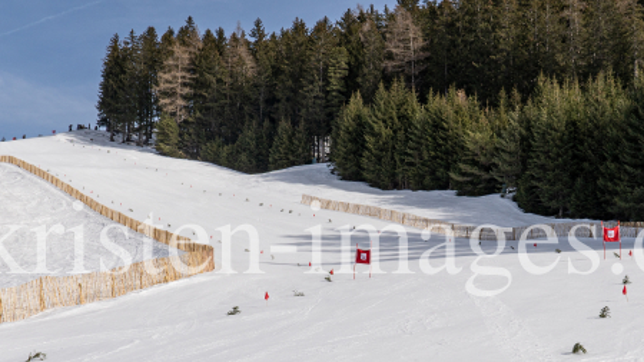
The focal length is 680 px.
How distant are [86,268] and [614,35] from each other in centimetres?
5442

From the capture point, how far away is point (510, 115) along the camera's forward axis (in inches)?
2355

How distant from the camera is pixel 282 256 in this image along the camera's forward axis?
36.6 m

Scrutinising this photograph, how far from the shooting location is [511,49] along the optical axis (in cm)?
7665

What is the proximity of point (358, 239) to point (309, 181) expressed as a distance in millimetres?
32327

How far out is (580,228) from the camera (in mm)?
39964

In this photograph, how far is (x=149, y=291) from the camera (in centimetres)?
2870

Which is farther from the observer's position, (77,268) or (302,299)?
(77,268)

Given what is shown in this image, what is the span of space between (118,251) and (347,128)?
1550 inches

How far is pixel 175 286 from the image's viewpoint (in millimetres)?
29066

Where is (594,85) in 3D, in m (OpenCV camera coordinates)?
(24.18, -8.44, 59.08)

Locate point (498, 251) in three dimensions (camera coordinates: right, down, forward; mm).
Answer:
(9341, 3700, 34851)

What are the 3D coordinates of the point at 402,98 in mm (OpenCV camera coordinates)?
(8875, -8746, 73725)

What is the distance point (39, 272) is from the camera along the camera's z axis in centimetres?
3625

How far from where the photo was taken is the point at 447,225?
148 ft

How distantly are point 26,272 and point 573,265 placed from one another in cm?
2719

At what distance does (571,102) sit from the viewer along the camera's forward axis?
55420 mm

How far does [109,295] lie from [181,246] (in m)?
8.46

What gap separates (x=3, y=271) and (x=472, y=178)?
3973 centimetres

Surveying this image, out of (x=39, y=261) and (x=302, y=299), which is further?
(x=39, y=261)
